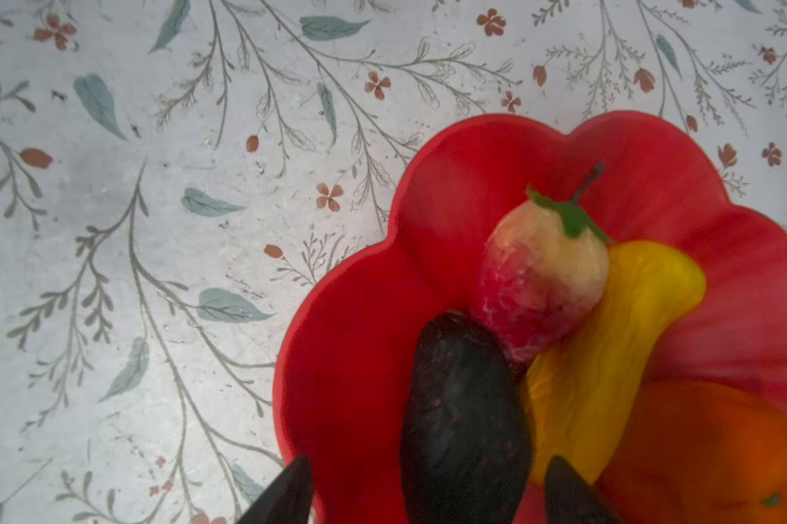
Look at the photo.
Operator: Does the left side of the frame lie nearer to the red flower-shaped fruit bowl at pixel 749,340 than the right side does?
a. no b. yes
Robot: a
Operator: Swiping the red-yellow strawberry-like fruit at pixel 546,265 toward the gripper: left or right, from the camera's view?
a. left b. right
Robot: a
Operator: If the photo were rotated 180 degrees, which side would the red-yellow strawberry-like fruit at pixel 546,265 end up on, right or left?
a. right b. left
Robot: b
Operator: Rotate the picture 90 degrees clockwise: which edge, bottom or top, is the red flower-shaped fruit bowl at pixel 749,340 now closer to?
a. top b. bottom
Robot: b
